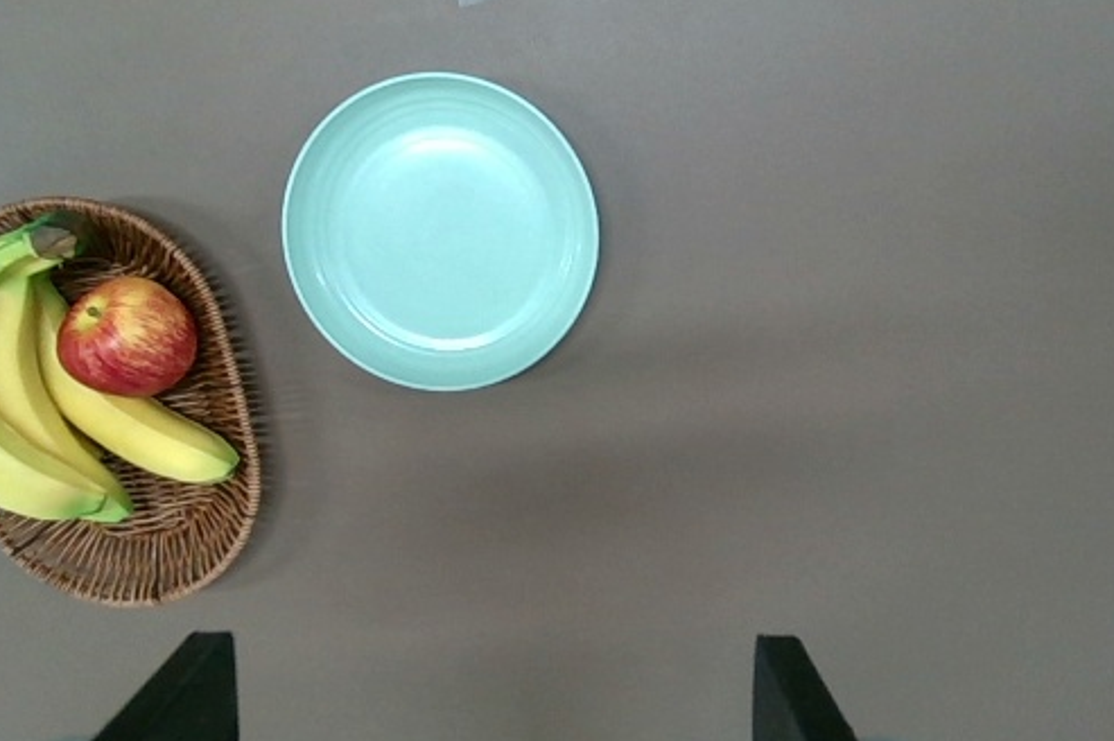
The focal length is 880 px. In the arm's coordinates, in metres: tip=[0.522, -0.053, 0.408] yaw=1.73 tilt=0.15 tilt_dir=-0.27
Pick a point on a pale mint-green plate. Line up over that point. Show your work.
Pale mint-green plate: at (439, 220)
Spot straight below the gripper: (576, 281)
Offset right in the picture: about -0.087 m
Offset up in the picture: about 0.037 m
Picture right, in the arm's axes = (cos(yaw), sin(yaw)) = (cos(1.73), sin(1.73)) = (-0.159, 0.987)
Picture up, in the arm's axes = (-sin(yaw), cos(yaw)) = (-0.987, -0.159)
Move = offset right * picture right + offset up * picture up = -0.087 * (-0.159, 0.987) + 0.037 * (-0.987, -0.159) = (-0.023, -0.092) m
Target = tip + move = (0.522, -0.053) + (-0.023, -0.092) = (0.499, -0.145) m
Length of the move = sqrt((-0.023)^2 + (-0.092)^2) = 0.095 m
Lined up to begin with (within 0.02 m)? 0.095 >= 0.02, so no
